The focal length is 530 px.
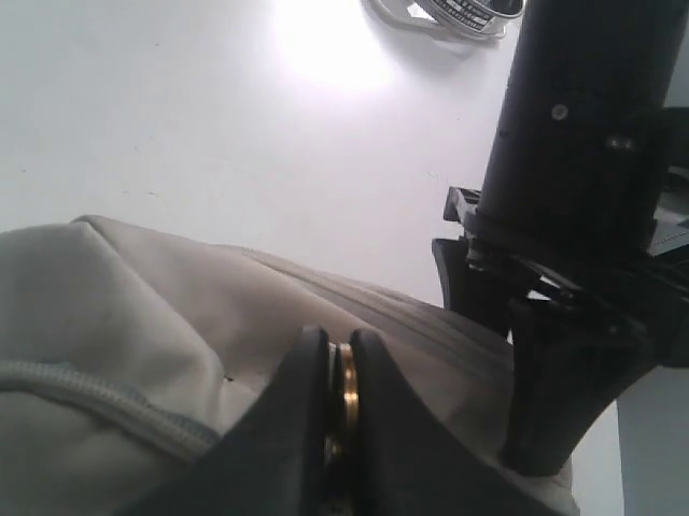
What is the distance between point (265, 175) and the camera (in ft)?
1.40

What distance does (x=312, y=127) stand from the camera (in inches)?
18.97

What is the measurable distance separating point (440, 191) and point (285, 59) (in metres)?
0.20

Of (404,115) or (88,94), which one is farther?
(404,115)

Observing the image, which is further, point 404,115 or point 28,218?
point 404,115

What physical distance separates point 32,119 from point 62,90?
0.03 m

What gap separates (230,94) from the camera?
1.457ft

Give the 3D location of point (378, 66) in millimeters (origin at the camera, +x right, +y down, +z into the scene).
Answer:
(38, -184, 584)

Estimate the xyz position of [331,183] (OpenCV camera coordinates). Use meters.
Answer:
(-0.011, -0.044, 0.463)

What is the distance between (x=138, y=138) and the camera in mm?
377

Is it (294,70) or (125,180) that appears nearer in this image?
(125,180)

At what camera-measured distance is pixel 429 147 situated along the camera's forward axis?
56.7cm

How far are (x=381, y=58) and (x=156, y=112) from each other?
28.8 centimetres

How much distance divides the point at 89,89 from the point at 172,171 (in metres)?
0.08

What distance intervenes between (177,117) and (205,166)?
44mm

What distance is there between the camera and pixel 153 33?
1.399 feet

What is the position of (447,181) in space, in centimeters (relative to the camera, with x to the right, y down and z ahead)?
(10.9, -5.5, 55.8)

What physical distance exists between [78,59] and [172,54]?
0.07 meters

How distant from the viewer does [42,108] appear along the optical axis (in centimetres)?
34.8

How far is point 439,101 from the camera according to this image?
621mm

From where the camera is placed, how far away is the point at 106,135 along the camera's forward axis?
364mm
